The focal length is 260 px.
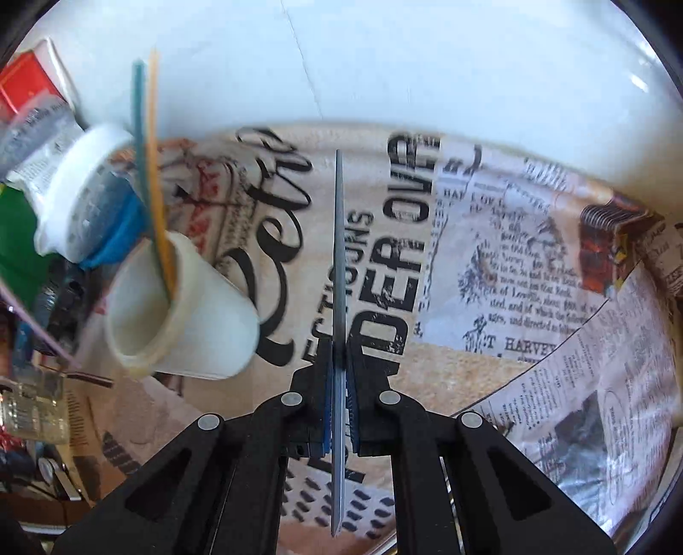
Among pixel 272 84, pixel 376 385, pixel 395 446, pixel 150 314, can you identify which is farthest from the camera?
pixel 272 84

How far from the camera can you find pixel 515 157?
164mm

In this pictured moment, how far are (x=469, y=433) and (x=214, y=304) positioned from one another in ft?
0.50

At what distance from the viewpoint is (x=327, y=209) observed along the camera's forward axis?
249 millimetres

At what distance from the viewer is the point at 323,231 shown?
0.779 feet

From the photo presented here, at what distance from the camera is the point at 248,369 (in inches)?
7.54

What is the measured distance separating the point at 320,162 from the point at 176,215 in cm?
21.8

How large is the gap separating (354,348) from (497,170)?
0.20m

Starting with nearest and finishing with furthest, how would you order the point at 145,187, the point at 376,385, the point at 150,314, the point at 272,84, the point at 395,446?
the point at 395,446 → the point at 376,385 → the point at 145,187 → the point at 150,314 → the point at 272,84

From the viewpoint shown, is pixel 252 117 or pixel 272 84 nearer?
pixel 272 84

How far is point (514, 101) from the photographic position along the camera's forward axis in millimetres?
143

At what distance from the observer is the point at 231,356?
7.13 inches

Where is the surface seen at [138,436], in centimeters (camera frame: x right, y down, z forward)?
(-19.9, 15.7, 17.7)

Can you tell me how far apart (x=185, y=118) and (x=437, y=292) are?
345 millimetres

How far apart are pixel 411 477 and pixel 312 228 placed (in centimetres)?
22.1

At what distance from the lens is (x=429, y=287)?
19.0 cm

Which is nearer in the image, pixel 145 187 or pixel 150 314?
pixel 145 187

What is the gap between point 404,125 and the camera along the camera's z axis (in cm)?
20.8

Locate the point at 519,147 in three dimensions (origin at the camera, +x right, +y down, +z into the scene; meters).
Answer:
(0.175, -0.126, 0.178)

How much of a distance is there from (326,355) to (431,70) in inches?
8.72

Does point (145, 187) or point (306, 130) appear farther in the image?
point (306, 130)

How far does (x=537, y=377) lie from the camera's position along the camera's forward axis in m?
0.14

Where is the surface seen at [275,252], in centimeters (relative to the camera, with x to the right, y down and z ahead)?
(-5.4, -2.7, 23.9)
